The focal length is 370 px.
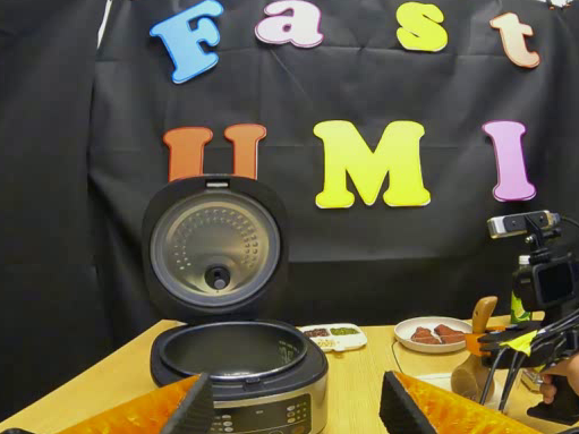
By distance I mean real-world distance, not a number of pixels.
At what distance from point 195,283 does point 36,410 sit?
38.1 cm

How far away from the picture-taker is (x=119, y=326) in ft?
3.407

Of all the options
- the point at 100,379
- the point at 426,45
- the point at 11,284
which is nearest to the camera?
the point at 100,379

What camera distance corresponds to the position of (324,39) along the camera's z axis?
1.037m

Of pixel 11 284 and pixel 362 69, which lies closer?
pixel 11 284

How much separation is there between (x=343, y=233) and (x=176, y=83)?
0.757 m

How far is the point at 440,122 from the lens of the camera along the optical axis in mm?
1018

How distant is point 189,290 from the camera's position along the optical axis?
1.688ft

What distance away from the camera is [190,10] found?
1037 mm

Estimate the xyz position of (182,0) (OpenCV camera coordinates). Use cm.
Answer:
(-39.7, -88.2, 104.1)

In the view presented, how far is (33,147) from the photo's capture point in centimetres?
81.6

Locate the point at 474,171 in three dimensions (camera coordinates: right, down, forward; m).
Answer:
(0.559, -0.159, 0.989)

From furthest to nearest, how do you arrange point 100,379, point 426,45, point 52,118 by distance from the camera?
point 426,45 → point 52,118 → point 100,379

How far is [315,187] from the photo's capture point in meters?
1.036

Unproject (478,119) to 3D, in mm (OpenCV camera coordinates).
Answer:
(597, -356, 998)

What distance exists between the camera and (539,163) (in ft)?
3.140

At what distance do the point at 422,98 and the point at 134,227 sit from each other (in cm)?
99.5

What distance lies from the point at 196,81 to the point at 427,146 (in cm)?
75.9

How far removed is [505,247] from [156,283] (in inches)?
39.14

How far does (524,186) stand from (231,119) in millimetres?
934

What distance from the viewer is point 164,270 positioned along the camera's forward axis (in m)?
0.501

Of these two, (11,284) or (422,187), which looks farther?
(422,187)
